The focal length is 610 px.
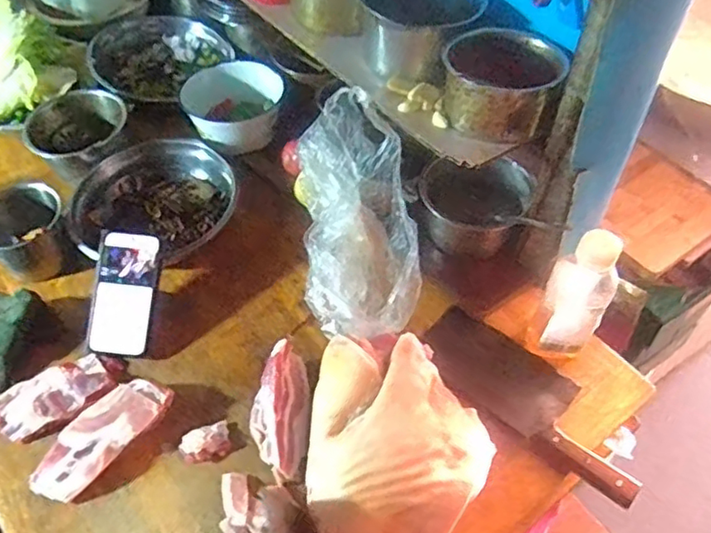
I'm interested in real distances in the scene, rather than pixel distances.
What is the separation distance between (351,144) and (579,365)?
409 millimetres

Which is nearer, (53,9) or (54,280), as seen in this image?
(54,280)

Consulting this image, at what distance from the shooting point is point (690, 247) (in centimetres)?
85.0

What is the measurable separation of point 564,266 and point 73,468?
0.582 m

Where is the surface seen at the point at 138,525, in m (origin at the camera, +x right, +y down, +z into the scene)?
(-0.233, 0.278, 0.651)

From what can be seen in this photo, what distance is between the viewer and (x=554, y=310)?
686mm

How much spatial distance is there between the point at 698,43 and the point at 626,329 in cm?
51.9

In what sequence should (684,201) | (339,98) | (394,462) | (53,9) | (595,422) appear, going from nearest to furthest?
(394,462), (595,422), (339,98), (684,201), (53,9)

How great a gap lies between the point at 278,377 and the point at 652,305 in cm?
62.3

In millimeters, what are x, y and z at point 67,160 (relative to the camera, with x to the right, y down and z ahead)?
(-424, -156, 893)

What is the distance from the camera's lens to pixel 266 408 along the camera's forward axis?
69.2 centimetres

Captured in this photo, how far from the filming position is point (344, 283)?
798 millimetres

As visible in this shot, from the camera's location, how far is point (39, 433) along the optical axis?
0.712 meters

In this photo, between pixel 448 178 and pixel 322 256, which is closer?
pixel 322 256

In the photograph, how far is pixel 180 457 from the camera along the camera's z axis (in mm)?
686

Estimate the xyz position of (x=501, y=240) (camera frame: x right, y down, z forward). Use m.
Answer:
(0.199, -0.036, 0.827)

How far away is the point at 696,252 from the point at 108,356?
81.0 centimetres

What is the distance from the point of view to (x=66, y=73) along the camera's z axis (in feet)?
3.128

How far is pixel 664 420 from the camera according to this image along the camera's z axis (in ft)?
4.972

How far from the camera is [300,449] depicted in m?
0.686

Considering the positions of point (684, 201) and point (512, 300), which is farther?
point (684, 201)

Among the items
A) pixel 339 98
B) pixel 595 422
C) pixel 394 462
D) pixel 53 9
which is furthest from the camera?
pixel 53 9

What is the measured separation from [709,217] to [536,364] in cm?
37.1
